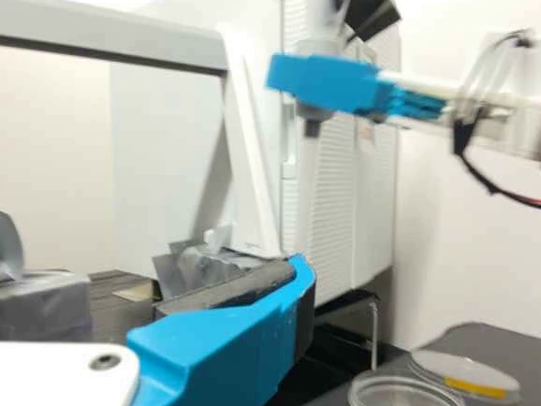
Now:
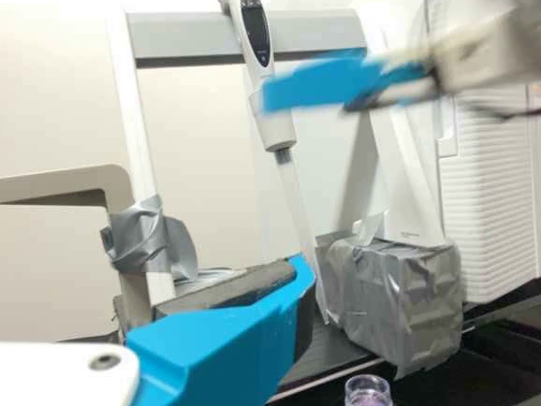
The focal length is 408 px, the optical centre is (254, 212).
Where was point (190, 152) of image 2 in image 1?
[40, 143]
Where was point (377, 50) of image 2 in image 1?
[237, 74]
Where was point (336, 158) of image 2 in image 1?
[195, 169]
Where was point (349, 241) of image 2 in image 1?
[199, 249]
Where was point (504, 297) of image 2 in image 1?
[327, 305]
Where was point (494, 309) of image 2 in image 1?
[319, 314]
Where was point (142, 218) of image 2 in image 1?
out of view
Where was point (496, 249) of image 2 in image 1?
[321, 263]
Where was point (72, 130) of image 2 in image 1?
out of view
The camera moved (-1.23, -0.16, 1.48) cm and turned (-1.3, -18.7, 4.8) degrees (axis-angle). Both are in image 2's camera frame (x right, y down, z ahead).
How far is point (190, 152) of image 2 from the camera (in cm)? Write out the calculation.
Match in image 1: (40, 143)
Lens distortion: small
With the camera's turn undone = (40, 143) rotated by (1.3, 18.7, -4.8) degrees = (184, 152)
Disparity in x = 184 - 190 = -6 px, too small to triangulate
Depth ≈ 105.5 cm
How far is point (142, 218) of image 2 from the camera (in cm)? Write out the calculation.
Match in image 1: out of view, so can't triangulate
Depth ≈ 34.8 cm
